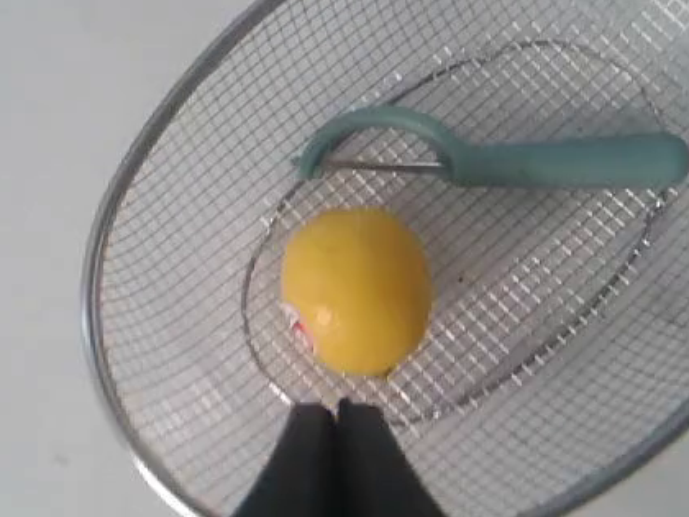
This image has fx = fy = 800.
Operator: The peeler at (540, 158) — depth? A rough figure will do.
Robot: About 0.33 metres.
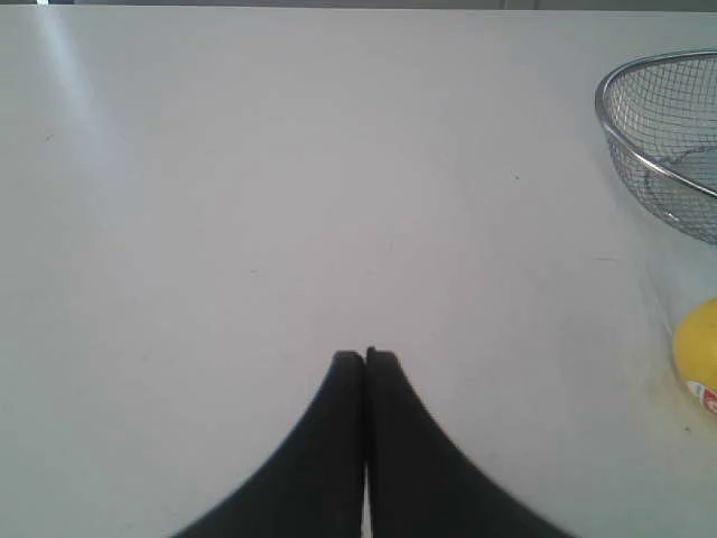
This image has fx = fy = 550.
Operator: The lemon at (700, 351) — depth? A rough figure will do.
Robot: About 0.25 metres.
